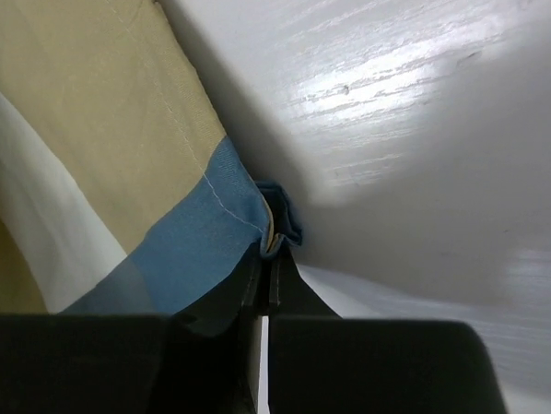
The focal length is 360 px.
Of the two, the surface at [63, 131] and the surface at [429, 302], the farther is the surface at [63, 131].
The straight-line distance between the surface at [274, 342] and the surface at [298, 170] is 94mm.
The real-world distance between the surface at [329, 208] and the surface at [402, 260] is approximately 29mm.
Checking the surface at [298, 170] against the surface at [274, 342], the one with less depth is the surface at [274, 342].
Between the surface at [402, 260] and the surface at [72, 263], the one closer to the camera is the surface at [402, 260].
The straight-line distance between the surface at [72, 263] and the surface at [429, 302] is 276mm.
